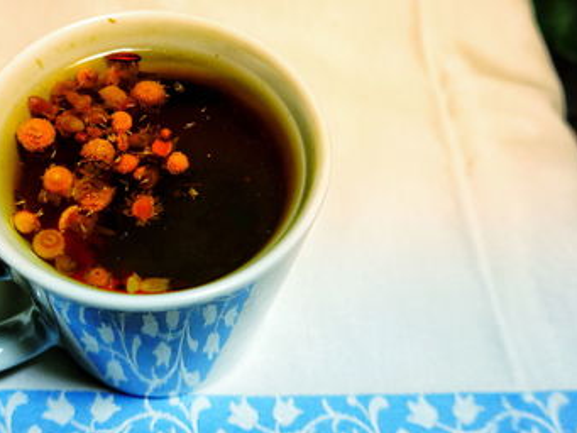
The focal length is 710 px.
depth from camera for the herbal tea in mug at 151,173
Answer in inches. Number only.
8.0

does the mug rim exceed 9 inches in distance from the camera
No

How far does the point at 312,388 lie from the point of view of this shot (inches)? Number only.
8.7

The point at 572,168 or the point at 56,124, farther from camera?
point at 572,168

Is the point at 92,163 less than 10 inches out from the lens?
Yes

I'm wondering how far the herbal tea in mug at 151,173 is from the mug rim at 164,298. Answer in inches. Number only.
2.3

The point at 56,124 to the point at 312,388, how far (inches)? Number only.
4.4

